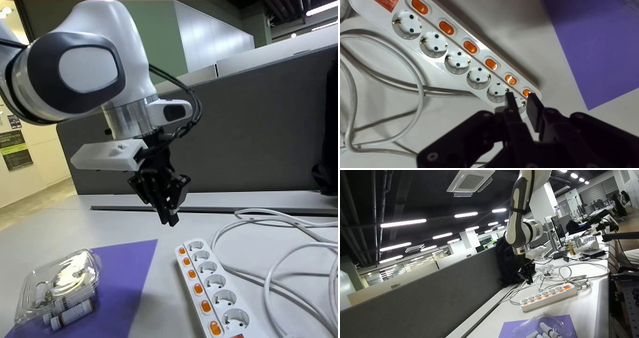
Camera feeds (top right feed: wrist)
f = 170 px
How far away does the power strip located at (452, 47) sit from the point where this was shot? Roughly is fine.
The camera is 25 cm from the power strip located at (452, 47).
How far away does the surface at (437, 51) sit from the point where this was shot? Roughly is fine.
The camera is 27 cm from the surface at (437, 51).
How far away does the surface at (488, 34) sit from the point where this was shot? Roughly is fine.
The camera is 28 cm from the surface at (488, 34).
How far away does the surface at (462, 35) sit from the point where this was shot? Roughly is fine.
The camera is 25 cm from the surface at (462, 35).
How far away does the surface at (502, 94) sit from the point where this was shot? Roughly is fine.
The camera is 31 cm from the surface at (502, 94).
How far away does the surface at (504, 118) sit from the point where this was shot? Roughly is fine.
The camera is 12 cm from the surface at (504, 118).
